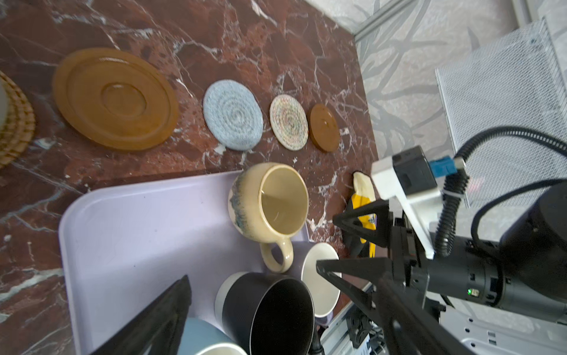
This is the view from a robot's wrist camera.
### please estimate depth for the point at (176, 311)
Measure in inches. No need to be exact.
Depth: 3 in.

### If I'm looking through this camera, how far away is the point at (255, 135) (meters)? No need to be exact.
It's about 0.34 m away.

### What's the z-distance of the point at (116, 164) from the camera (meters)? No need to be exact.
Its depth is about 0.22 m.

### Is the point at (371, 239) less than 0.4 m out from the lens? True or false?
True

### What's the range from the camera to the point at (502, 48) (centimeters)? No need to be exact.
Its depth is about 46 cm.

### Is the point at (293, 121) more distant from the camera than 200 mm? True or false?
True

